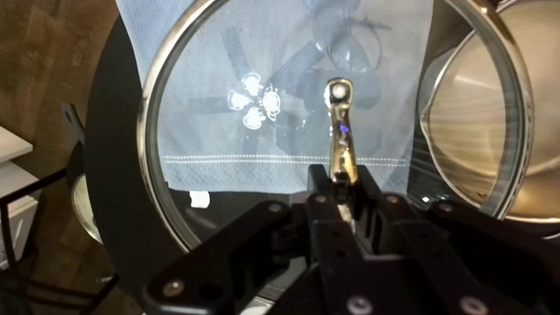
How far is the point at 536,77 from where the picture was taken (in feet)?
1.326

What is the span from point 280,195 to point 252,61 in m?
0.214

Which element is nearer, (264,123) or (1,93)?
(264,123)

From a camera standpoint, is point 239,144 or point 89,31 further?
point 89,31

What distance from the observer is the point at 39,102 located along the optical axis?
1.531 m

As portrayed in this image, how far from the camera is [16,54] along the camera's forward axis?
4.848 feet

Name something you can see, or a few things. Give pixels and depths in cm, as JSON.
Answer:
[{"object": "pot", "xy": [544, 78], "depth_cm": 40.2}]

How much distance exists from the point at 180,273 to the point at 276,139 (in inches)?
16.07

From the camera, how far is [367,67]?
1.400 feet

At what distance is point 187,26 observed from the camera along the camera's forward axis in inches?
7.11

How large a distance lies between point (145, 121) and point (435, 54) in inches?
14.46

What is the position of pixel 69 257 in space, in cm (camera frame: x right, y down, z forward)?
(-104.8, 48.7, 158.2)

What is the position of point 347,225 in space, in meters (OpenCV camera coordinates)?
(0.021, 0.022, 0.103)

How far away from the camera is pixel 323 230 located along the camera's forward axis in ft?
0.329

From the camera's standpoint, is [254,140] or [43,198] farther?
[43,198]

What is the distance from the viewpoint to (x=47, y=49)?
144.0cm

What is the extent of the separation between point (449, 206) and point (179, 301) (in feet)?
0.324

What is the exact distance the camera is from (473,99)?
16.33 inches
